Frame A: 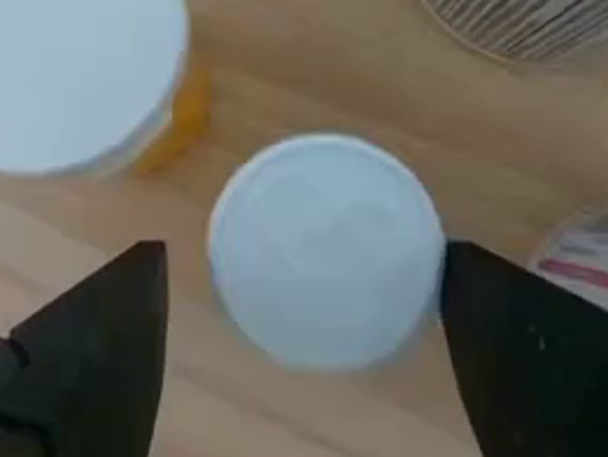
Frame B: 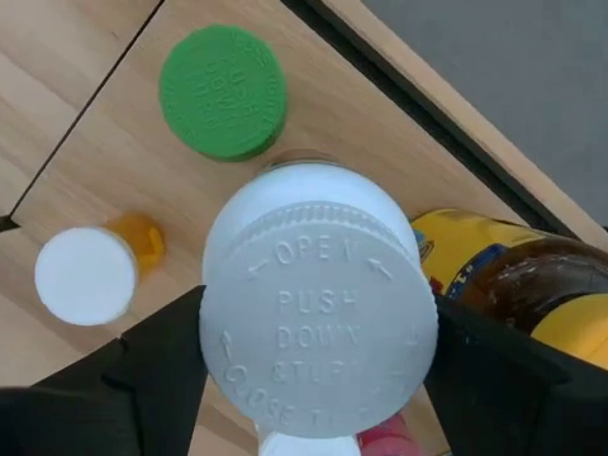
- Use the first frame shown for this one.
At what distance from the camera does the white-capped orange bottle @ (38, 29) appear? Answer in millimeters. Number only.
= 109
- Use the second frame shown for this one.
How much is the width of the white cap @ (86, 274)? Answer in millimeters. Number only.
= 45
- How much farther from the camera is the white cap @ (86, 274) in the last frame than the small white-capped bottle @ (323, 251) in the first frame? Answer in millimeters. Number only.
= 78
